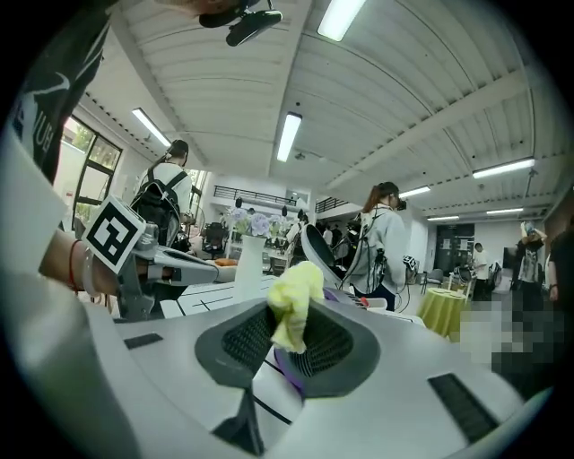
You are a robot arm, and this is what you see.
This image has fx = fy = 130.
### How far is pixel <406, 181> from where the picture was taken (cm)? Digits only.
268.4

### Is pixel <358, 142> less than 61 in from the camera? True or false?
False

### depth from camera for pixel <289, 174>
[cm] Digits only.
372.9

